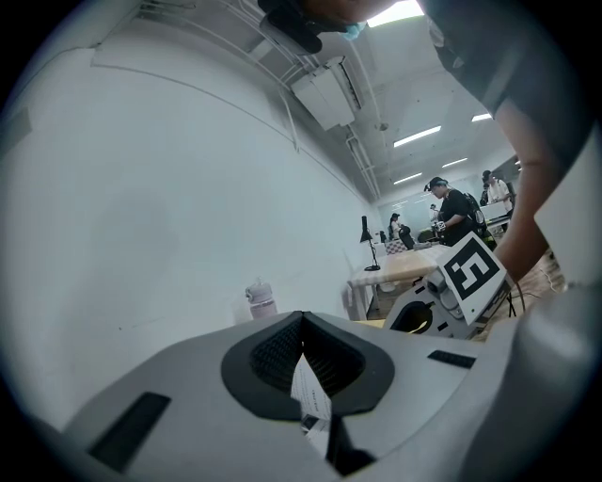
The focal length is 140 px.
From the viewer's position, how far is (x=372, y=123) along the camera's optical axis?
97.62 inches

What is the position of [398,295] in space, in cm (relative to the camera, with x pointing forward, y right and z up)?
(211.7, 168.9, -94.0)

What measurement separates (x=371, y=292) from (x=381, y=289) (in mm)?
485

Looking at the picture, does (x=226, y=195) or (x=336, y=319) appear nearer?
(x=336, y=319)

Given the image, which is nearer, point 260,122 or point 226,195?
point 226,195

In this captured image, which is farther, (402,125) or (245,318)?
(402,125)

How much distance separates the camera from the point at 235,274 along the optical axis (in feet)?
1.673

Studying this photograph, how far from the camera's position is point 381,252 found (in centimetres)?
251.2

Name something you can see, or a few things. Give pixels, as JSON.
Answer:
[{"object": "white printed sheet", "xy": [308, 395]}]

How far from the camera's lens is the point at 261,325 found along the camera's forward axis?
0.274 ft

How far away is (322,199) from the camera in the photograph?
1422 mm

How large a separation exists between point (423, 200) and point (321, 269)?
19.666 ft

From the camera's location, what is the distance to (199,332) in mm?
344

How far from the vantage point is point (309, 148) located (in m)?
1.603

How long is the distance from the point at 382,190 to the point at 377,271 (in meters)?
5.647

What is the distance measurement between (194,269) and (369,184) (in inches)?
198.36

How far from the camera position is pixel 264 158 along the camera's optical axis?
2.749 feet

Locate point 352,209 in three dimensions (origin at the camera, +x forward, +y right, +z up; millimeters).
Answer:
(2475, 926, 579)
